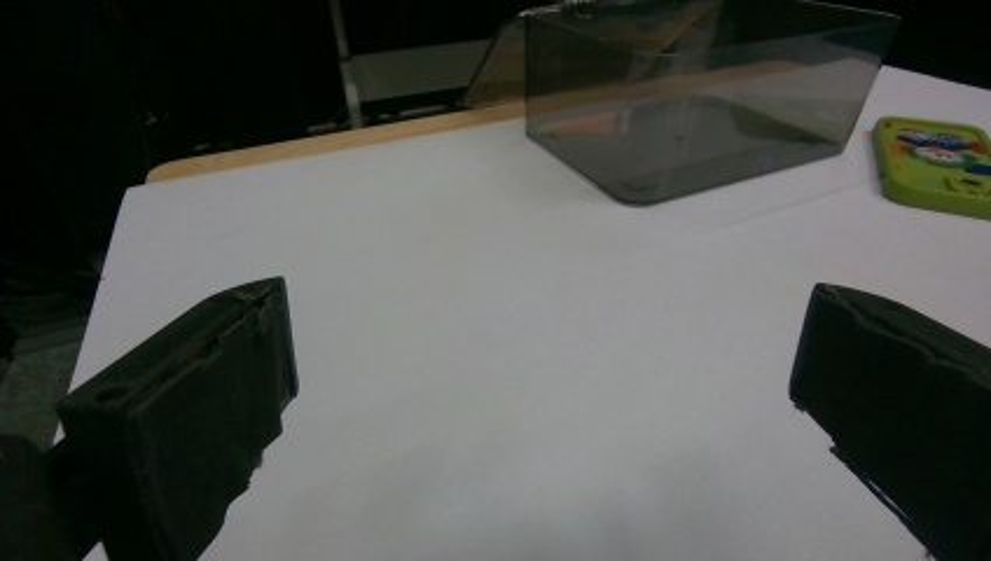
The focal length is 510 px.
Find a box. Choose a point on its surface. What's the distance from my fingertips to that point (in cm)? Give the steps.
Where the fingertips would meet: pixel (538, 314), depth ≈ 11.4 cm
Box: pixel (692, 94), depth ≈ 30.7 cm
Ahead = object depth - fingertip depth = 30.7 - 11.4 = 19.3 cm
Right of the fingertips ≈ 11.0 cm
Down from the fingertips ≈ -12.1 cm
Total distance = sqrt(ahead^2 + right^2 + down^2) = sqrt(19.3^2 + 11.0^2 + (-12.1)^2) = 25.3 cm
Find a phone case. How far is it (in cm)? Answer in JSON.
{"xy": [933, 160], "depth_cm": 37.2}
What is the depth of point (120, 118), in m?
1.16
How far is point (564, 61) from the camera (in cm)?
36.4
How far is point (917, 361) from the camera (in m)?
0.06
